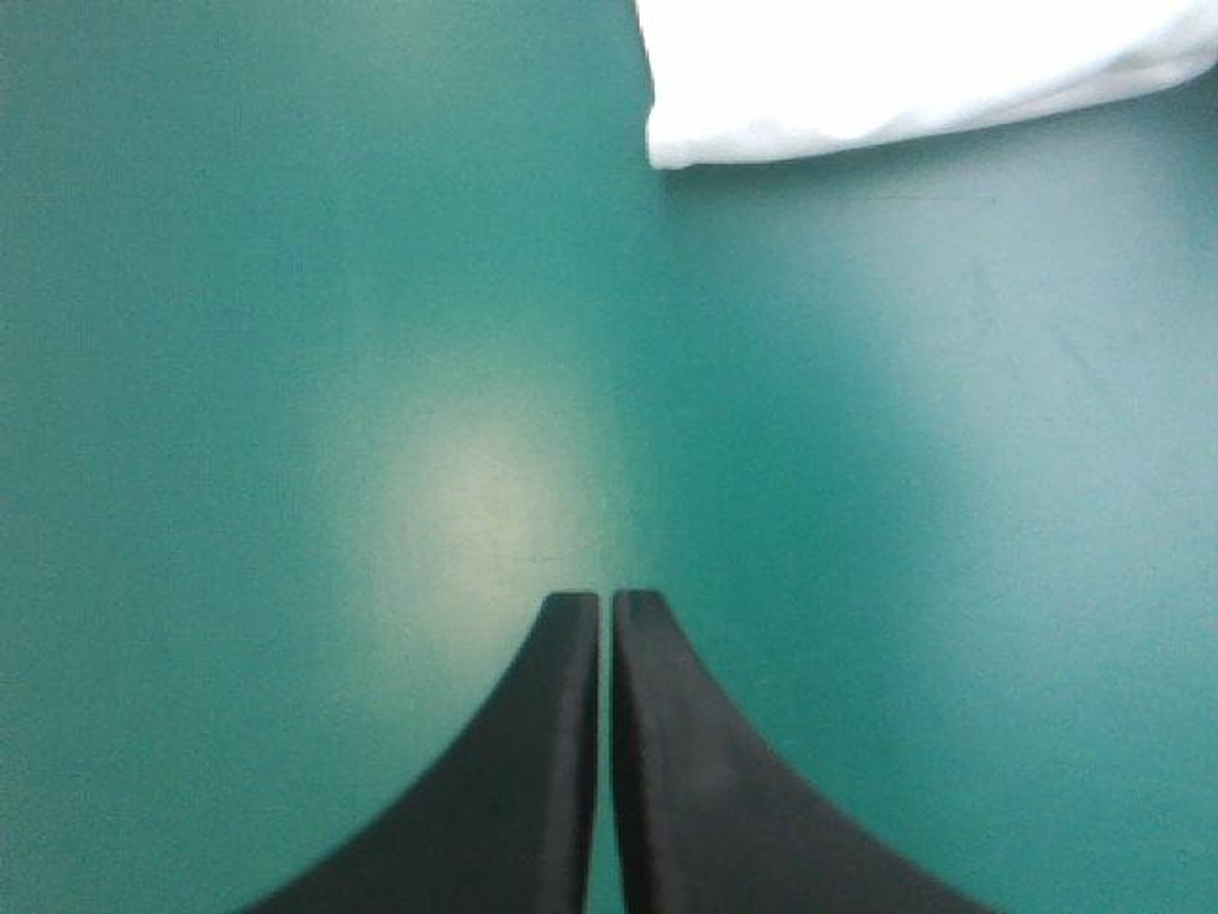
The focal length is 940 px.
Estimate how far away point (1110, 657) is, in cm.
25.1
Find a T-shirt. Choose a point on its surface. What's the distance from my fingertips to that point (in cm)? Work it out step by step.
Where the fingertips would meet: pixel (614, 657), depth ≈ 12.0 cm
T-shirt: pixel (893, 75), depth ≈ 23.9 cm
Ahead = object depth − fingertip depth = 23.9 − 12.0 = 11.9 cm
Right of the fingertips ≈ 7.2 cm
Down from the fingertips ≈ -11.6 cm
Distance = √(ahead² + right² + down²) = √(11.9² + 7.2² + (-11.6)²) = 18.1 cm
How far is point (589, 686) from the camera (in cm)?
9.6
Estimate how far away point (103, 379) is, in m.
0.321
